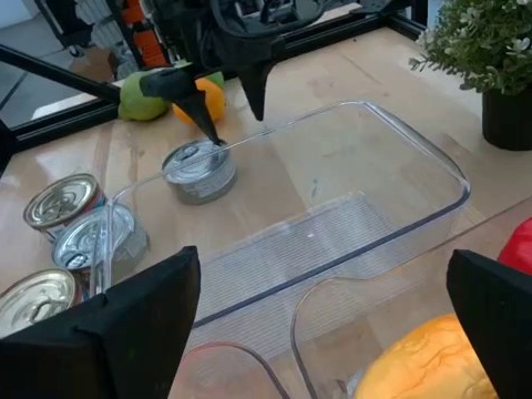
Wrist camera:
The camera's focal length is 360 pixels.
i wonder if the tuna can at pixel (x=201, y=181) is wider than 4cm
(Y/N) Answer: Y
Tell me: the red pepper or the tuna can at pixel (x=201, y=181), which is nearer the camera? Reply in plain English. Answer: Between the red pepper and the tuna can at pixel (x=201, y=181), the one that comes first in depth is the red pepper.
How distant is the tuna can at pixel (x=201, y=181) from the red pepper at pixel (x=531, y=254) in cm? Reply in plain English. Answer: The direct distance between the red pepper at pixel (x=531, y=254) and the tuna can at pixel (x=201, y=181) works out to 32.1cm.
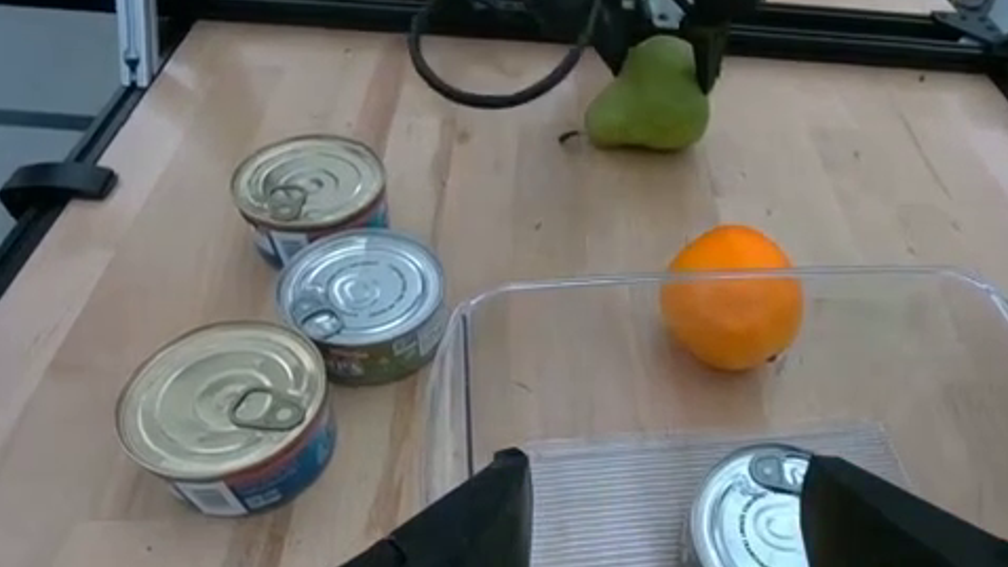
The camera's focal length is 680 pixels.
i wonder if the green pear is wider than 3.2cm
(Y/N) Answer: Y
Tell me: the orange or the green pear, which is nearer the camera? Reply in plain English. Answer: Between the orange and the green pear, the one that comes first in depth is the orange.
How distant is the green pear at pixel (x=648, y=110) from the can at pixel (x=226, y=431) in cm? Reply in plain English. Answer: The direct distance between the can at pixel (x=226, y=431) and the green pear at pixel (x=648, y=110) works out to 33.4cm.
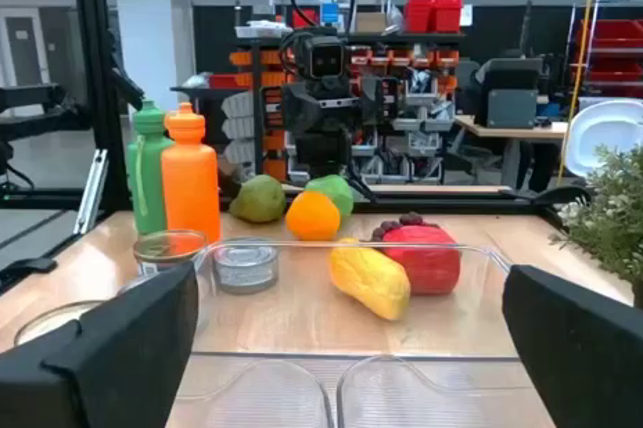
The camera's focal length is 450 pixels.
i wonder if the can at pixel (x=245, y=263) is wider than 10cm
(Y/N) Answer: N
Tell me: the bottle at pixel (x=187, y=158) or the red pepper, which is nearer the camera? Reply in plain English. Answer: Between the bottle at pixel (x=187, y=158) and the red pepper, the one that comes first in depth is the red pepper.
How distant is the can at pixel (x=245, y=263) from the bottle at pixel (x=187, y=158) in cm? Reply in plain English. Answer: The direct distance between the bottle at pixel (x=187, y=158) and the can at pixel (x=245, y=263) works out to 16.7cm.
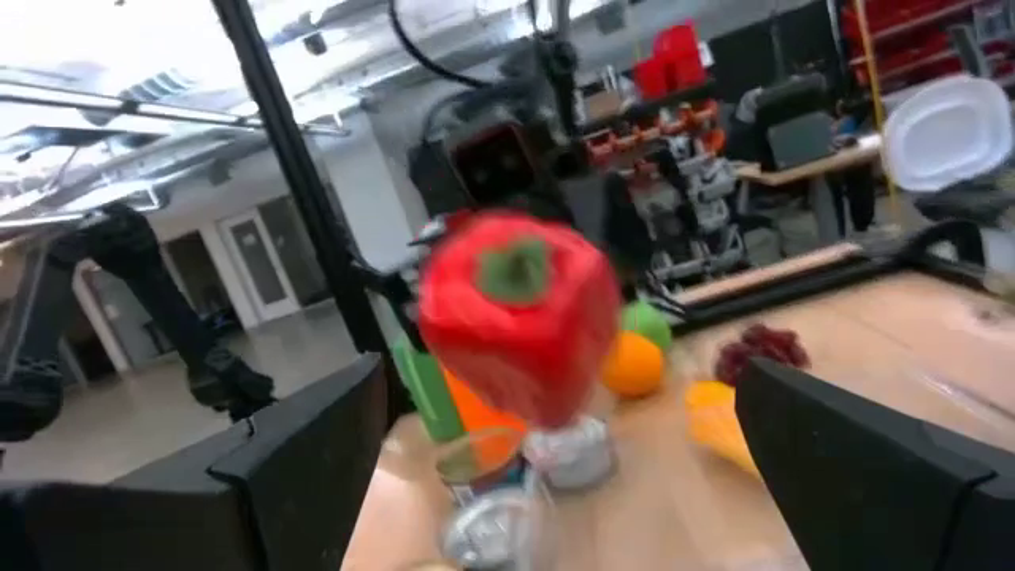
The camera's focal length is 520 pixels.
i wonder if the red pepper is wider than 6cm
(Y/N) Answer: Y
